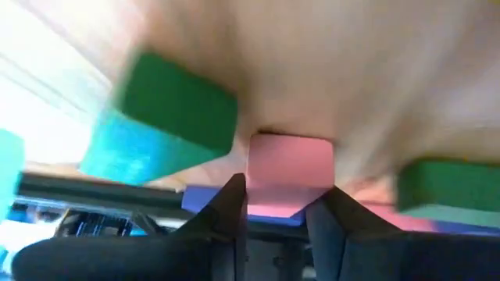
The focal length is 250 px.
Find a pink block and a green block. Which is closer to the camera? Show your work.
Pink block: pixel (291, 160), depth ≈ 8.3 cm
Green block: pixel (166, 128), depth ≈ 5.7 cm
Depths: 5.7 < 8.3
Closer to the camera: green block
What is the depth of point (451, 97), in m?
0.062
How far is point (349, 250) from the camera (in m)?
0.060
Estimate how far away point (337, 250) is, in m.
0.066
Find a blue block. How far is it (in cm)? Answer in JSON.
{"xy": [198, 194], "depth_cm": 17.3}
